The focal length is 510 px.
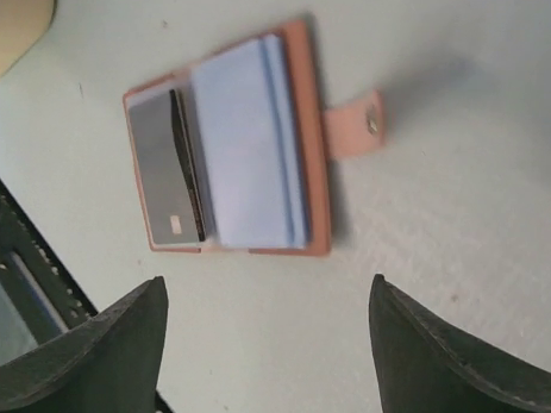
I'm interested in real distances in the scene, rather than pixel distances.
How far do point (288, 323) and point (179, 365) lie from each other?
122 millimetres

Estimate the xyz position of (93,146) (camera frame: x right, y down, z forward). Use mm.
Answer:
(-135, -44, 382)

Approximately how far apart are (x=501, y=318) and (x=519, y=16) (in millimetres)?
105

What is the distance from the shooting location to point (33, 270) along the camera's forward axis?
0.513 meters

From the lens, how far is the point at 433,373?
9.1cm

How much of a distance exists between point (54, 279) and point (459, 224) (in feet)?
1.329

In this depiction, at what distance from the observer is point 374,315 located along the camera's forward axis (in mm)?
143

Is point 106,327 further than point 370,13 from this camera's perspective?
No

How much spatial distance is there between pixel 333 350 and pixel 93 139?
241 mm

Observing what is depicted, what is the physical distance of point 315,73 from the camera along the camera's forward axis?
0.229 metres

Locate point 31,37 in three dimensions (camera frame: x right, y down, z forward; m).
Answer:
(-0.184, -0.127, 0.391)

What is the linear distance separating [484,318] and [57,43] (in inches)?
14.04

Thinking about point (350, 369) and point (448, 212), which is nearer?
point (448, 212)

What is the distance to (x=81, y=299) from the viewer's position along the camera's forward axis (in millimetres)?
450

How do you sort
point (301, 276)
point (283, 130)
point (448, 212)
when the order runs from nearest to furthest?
1. point (448, 212)
2. point (283, 130)
3. point (301, 276)

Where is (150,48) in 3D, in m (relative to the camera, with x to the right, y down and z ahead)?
(-0.075, -0.094, 0.311)

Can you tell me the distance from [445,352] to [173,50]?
0.823 feet

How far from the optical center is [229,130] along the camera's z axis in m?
0.259

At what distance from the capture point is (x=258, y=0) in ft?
0.804

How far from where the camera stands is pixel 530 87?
0.169m

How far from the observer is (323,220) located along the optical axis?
0.230 metres

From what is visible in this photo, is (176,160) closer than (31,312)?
Yes

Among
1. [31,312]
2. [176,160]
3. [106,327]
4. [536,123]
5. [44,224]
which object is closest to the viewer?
[106,327]
